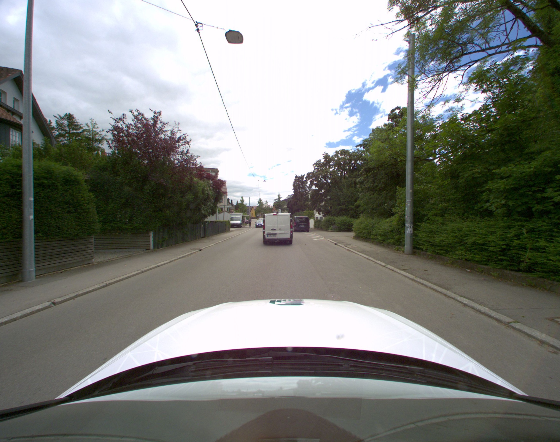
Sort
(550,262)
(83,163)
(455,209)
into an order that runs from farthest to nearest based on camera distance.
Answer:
(83,163) > (455,209) > (550,262)

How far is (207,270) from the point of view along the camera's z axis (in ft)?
21.3

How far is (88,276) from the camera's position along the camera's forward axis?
18.9 ft

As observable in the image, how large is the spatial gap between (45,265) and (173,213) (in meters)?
6.36

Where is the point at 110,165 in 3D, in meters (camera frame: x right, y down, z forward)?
(-7.88, -2.43, 9.53)

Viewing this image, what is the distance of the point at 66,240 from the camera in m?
6.37

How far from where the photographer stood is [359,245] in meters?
12.1

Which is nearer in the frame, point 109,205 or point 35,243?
point 35,243

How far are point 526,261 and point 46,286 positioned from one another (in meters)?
11.3

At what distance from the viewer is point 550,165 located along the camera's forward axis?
4735 mm

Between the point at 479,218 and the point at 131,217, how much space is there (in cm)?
1406

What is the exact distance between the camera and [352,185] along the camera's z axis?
26.7 metres

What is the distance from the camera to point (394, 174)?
14.6m

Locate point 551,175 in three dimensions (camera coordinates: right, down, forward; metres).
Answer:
(5.93, -0.96, 4.64)

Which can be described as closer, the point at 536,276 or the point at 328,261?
the point at 536,276

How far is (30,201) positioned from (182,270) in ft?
13.0

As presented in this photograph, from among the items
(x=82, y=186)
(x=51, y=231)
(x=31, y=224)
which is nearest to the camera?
(x=31, y=224)

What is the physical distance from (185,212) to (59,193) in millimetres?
7037

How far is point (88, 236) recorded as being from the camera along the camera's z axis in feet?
23.3

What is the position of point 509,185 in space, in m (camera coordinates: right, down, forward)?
(5.46, -0.83, 5.06)

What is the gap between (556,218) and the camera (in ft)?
14.4

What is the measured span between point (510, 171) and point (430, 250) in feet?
11.7

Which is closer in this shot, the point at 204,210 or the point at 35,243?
the point at 35,243
